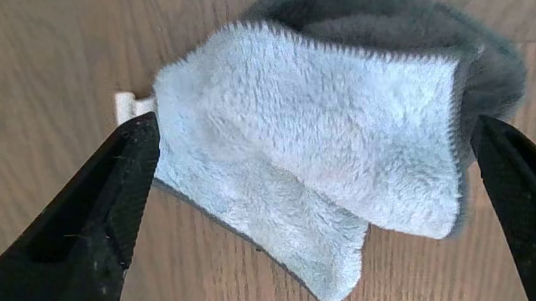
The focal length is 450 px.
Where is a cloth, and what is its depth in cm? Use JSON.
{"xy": [313, 151], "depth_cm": 15.9}
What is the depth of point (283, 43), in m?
0.15
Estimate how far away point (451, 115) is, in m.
0.17
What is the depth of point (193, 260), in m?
0.26
